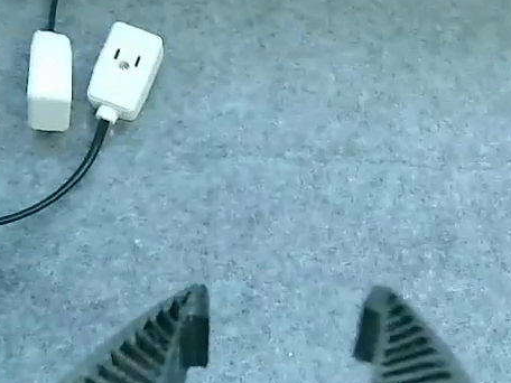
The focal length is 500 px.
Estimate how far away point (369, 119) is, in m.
0.32
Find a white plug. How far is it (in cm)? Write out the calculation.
Position in the image: (129, 61)
Edge pixels: (106, 119), (141, 30)
Size in the image = √((141 − 106)² + (119 − 30)²) = 96 px
Real size ≈ 5.4 cm
Distance from the camera = focal length × real size / size in the image = 500 × 5.4 / 96 = 28.1 cm
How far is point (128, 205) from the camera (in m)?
0.27
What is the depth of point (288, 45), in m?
0.33
